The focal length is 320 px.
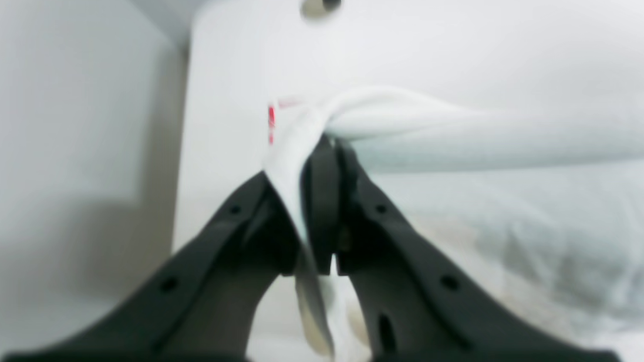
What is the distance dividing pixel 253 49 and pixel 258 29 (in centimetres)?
3.9

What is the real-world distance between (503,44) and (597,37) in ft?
0.280

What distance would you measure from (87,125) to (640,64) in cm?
69.3

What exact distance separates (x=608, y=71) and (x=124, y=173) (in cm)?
65.7

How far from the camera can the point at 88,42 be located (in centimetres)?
48.8

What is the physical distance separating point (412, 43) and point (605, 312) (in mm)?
329

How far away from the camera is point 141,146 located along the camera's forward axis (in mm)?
558

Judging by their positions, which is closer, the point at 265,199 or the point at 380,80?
the point at 265,199

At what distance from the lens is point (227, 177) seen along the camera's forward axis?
0.434 meters

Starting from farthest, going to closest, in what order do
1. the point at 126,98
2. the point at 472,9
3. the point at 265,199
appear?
the point at 126,98 > the point at 472,9 > the point at 265,199

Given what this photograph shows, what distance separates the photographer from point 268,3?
522mm

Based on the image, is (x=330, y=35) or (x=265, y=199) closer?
(x=265, y=199)

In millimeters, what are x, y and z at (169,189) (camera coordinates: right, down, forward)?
(-289, 16, 595)

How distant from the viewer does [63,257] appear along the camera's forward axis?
1.454 ft

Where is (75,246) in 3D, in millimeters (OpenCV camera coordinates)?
(-364, 97, 458)

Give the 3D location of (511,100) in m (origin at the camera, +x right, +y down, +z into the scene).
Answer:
(0.198, -0.085, 0.338)

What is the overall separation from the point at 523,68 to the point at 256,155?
12.84 inches

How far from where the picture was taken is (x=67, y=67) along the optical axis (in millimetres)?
457

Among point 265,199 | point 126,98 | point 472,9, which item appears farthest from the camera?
point 126,98

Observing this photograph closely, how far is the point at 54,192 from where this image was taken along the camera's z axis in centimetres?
43.8

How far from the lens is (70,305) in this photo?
449 millimetres

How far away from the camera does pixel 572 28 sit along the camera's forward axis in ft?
1.111
